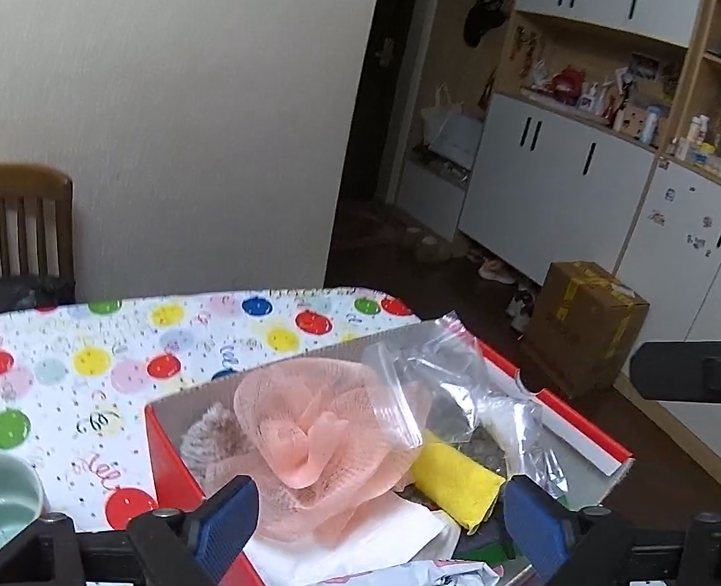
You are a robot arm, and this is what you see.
### How far is the yellow sponge roll located at <457, 478> from me, looking through this camera? In centimetres, please. No need to be exact.
33 centimeters.

### In three-dimensional space, how far apart are the red-walled cardboard box located at <175, 461> and the balloon-print cloth located at <44, 378>? In centimetres, please. No need to be exact.
28 centimeters.

### how far away is the spot at pixel <508, 301> from the camera in this shot
In centimetres, please. No need to be exact.
249 centimeters.

### how far is the yellow sponge roll located at <457, 478> from the spot at pixel <636, 269> in real life
In centimetres, please. No need to be exact.
185 centimeters.

### How far into the scene is the red-walled cardboard box located at <175, 461>, counting from the camera? In centimetres, please. No need to be exact.
27 centimeters.

### From the camera, how far is the balloon-print cloth located at <44, 378>? In centimetres, please. No need to be exact.
44 centimeters.

### I need to know: is the spot at pixel <710, 113> nearer the camera than the spot at pixel <512, 297> is?
Yes.

